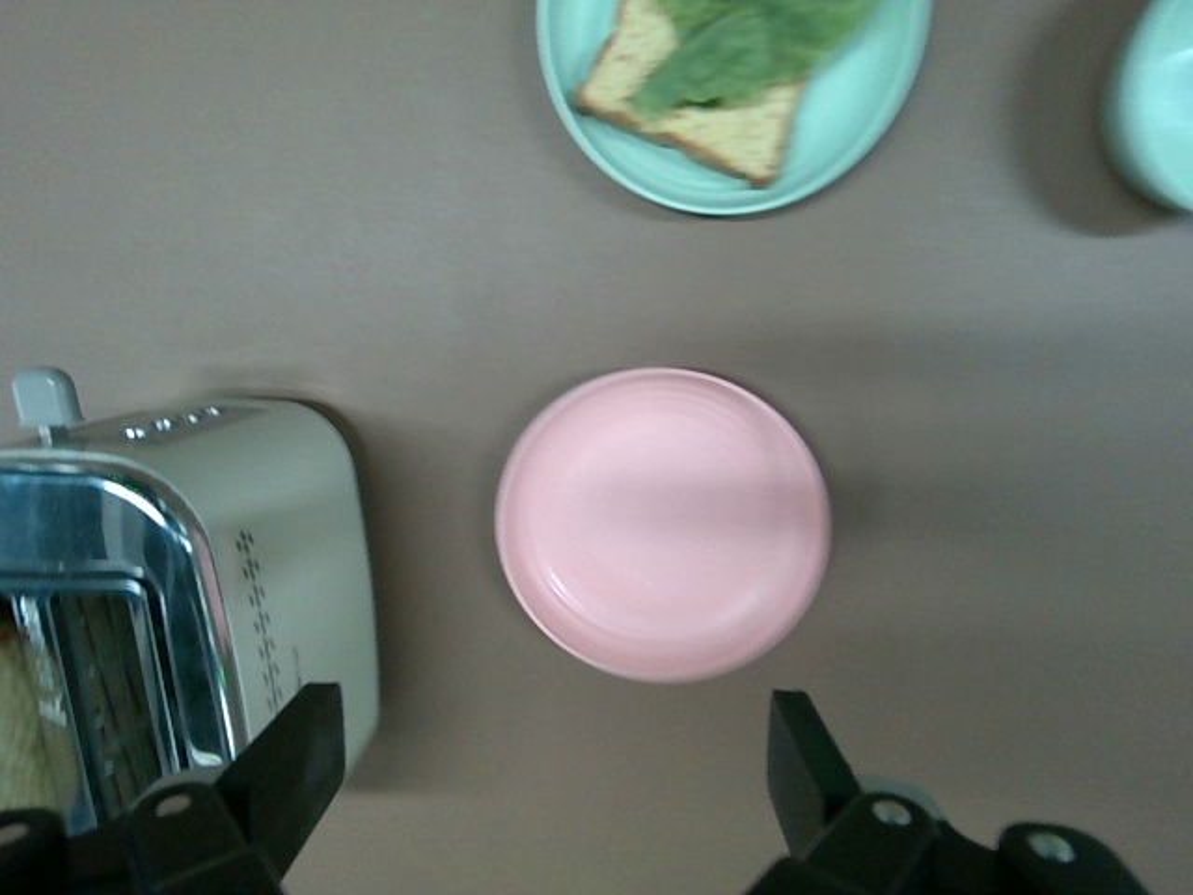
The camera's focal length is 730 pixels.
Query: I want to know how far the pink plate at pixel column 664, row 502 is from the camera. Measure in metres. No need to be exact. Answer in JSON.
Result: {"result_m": 0.46}
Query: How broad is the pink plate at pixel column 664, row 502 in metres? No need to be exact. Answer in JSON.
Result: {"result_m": 0.21}
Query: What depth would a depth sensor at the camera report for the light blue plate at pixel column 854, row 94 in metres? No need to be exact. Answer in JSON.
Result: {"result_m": 0.39}
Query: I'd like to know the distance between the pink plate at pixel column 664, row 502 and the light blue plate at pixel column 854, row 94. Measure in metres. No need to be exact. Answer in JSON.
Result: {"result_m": 0.25}
